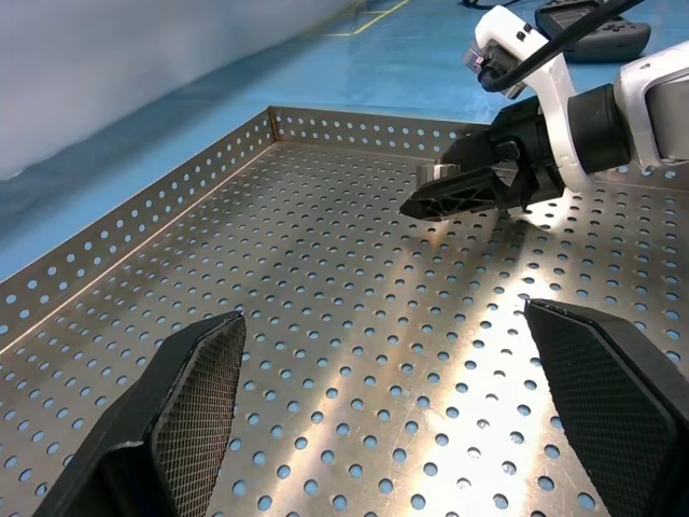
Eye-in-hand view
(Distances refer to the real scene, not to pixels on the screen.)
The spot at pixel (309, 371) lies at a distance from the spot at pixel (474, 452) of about 3.9 inches.
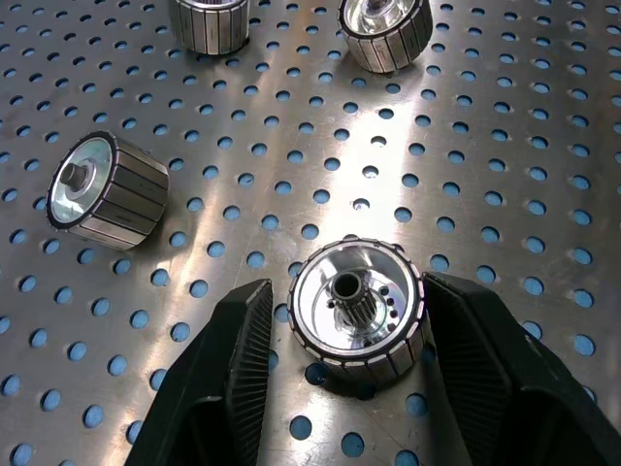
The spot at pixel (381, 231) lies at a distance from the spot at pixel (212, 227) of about 2.3 inches.
